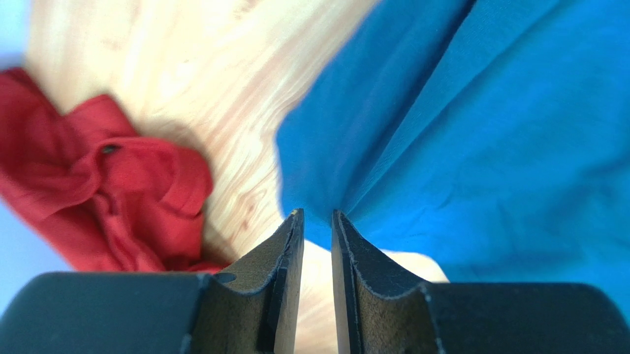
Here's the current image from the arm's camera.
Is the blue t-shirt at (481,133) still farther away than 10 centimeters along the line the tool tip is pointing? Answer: nope
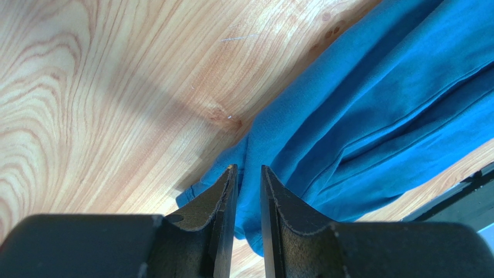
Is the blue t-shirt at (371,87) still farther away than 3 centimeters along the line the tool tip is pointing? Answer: yep
